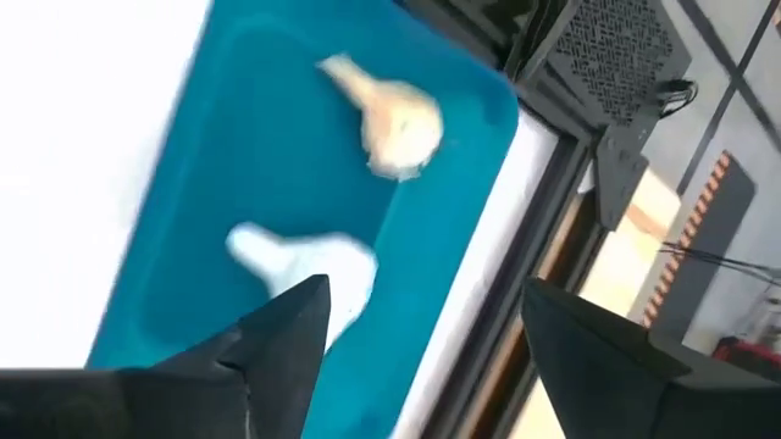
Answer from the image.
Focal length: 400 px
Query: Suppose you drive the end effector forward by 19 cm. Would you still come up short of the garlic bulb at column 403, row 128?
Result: No.
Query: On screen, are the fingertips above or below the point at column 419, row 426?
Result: Above.
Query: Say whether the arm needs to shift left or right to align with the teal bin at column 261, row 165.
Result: Left.
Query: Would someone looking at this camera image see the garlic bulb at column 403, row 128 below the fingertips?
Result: No.
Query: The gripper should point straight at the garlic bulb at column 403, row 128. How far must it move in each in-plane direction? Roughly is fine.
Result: 1 cm to the left and 3 cm up.
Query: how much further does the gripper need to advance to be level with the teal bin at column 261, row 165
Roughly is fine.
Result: 9 cm.
